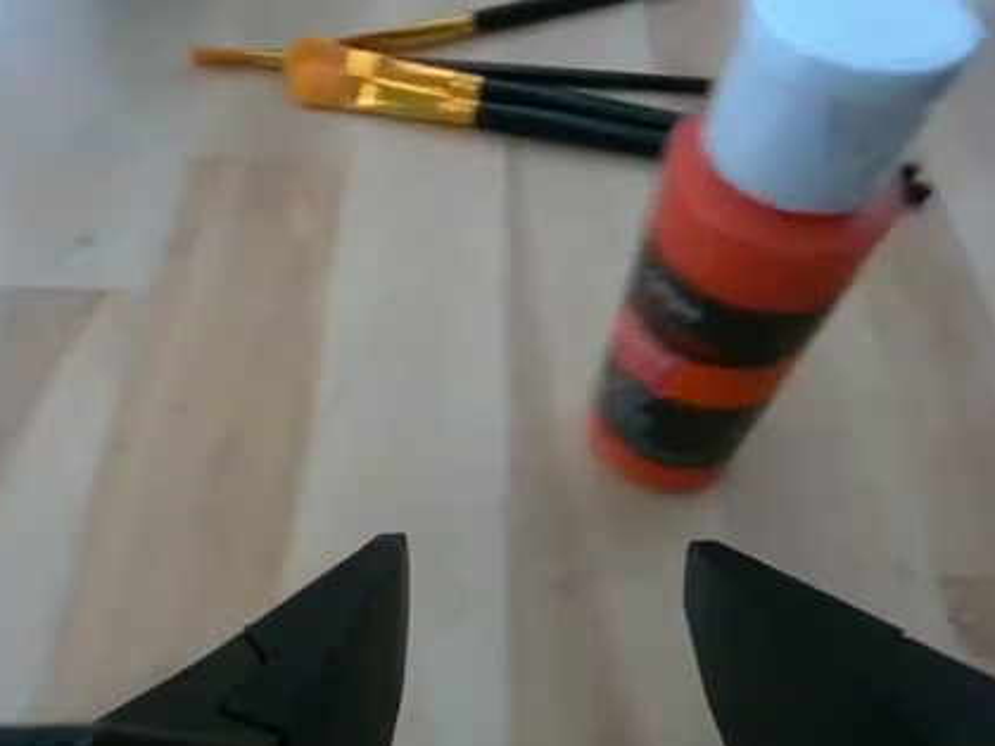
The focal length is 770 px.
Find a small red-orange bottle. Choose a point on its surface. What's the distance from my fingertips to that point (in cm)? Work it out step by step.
Where the fingertips would meet: at (550, 570), depth: about 11.0 cm
Small red-orange bottle: at (775, 212), depth: about 10.5 cm
Ahead = object depth - fingertip depth = 10.5 - 11.0 = -0.5 cm
Right of the fingertips: about 3.1 cm
Down from the fingertips: about -5.0 cm
Distance = sqrt(ahead^2 + right^2 + down^2) = sqrt((-0.5)^2 + 3.1^2 + (-5.0)^2) = 5.9 cm
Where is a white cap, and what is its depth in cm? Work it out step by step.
Pixel: (844, 67)
Edges: (711, 106), (929, 106)
Apparent span = 929 - 711 = 218 px
True span: about 2.6 cm
Distance from the camera = focal length * true span / apparent span = 770 * 2.6 / 218 = 9.2 cm
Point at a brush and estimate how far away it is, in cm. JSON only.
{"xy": [359, 84], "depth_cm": 22.1}
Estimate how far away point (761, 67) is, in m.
0.093
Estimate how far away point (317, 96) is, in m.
0.222
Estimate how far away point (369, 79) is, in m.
0.220
